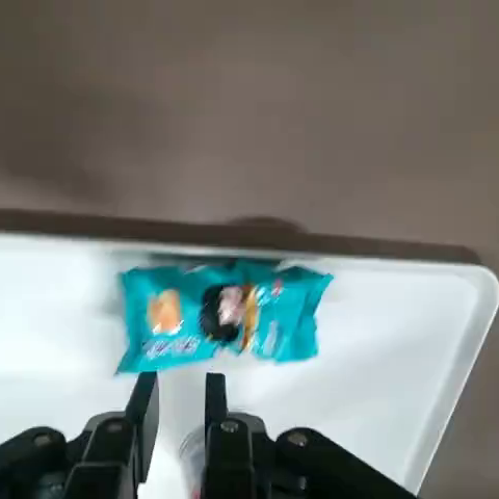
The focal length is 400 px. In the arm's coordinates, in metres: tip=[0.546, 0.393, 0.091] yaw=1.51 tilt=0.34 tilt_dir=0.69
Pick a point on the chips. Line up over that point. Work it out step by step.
Chips: at (219, 317)
Going straight down, the gripper lands at: (165, 325)
Error right in the image ≈ 0.028 m
Error up in the image ≈ 0.001 m
Image right, in the arm's axes = (cos(yaw), sin(yaw)) = (cos(1.51), sin(1.51)) = (0.061, 0.998)
Image up, in the arm's axes = (-sin(yaw), cos(yaw)) = (-0.998, 0.061)
Move = error right · image right + error up · image up = 0.028 · (0.061, 0.998) + 0.001 · (-0.998, 0.061) = (0.001, 0.028) m
New position = tip + move = (0.546, 0.393) + (0.001, 0.028) = (0.547, 0.421) m
Distance to move = √(0.001² + 0.028²) = 0.028 m
Lined up to begin with (within 0.02 m)? 0.028 ≥ 0.02, so no
